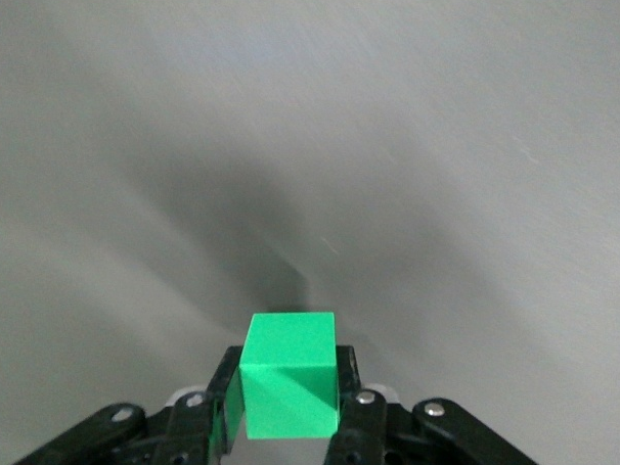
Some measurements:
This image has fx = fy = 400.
<question>Depth of the green cube from the viewer? Use a full sentence.</question>
<answer>The camera is separated from the green cube by 0.140 m.</answer>
<question>the depth at the point at (542, 393)? Use a full sentence.</question>
<answer>From where the picture was taken, the point at (542, 393) is about 0.199 m away.</answer>
